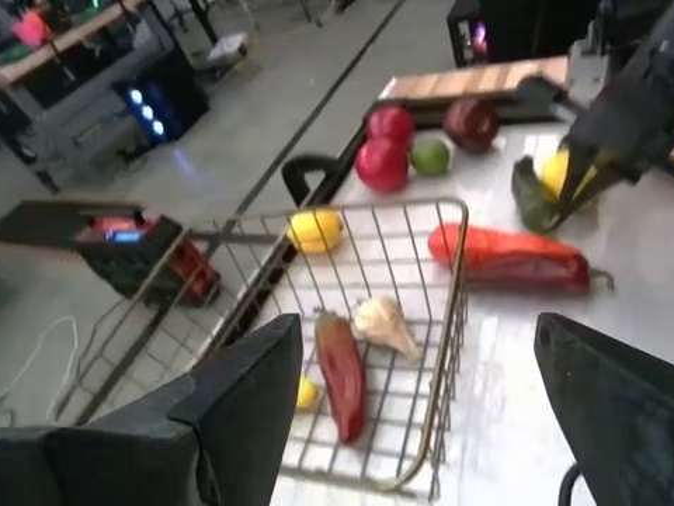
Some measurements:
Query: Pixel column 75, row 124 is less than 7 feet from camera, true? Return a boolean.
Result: false
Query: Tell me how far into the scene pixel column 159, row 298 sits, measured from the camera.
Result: 6.6 feet
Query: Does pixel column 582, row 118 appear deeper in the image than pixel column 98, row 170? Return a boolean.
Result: false
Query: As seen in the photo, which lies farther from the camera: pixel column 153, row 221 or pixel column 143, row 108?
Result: pixel column 143, row 108
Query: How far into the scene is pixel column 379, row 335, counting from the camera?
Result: 1.3 feet
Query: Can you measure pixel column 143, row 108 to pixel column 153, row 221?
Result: 6.8 feet
